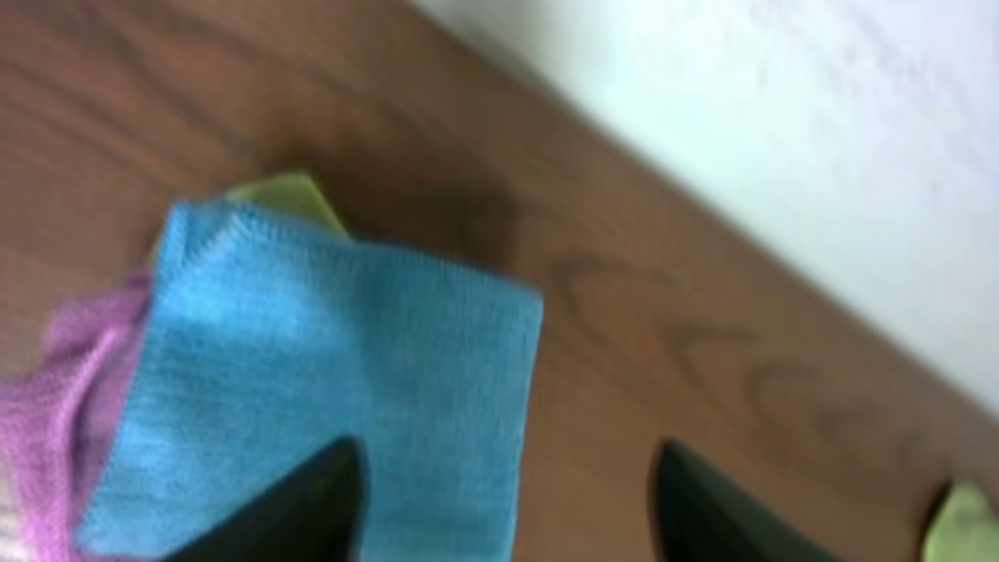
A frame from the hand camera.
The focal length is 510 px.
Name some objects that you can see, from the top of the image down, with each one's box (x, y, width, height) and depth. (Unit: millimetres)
green cloth: [223, 172, 125, 65]; 253 mm
blue cloth: [78, 201, 464, 359]; 170 mm
purple cloth: [0, 273, 150, 289]; 153 mm

